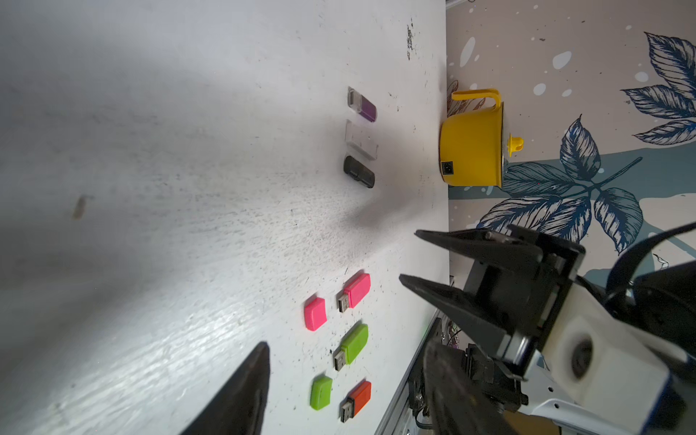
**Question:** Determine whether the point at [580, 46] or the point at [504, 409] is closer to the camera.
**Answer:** The point at [580, 46] and the point at [504, 409] differ in depth, and the closer of them is the point at [504, 409].

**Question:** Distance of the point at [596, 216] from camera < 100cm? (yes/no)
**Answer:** yes

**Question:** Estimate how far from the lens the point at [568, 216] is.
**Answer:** The point at [568, 216] has a depth from the camera of 55.9cm.

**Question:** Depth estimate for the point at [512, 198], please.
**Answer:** The point at [512, 198] lies at roughly 62.0cm from the camera.

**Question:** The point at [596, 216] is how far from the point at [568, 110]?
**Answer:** A straight line from the point at [568, 110] to the point at [596, 216] would be 22.5cm long.

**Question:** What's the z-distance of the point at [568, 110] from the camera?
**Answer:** From the lens, the point at [568, 110] is about 53.8cm away.

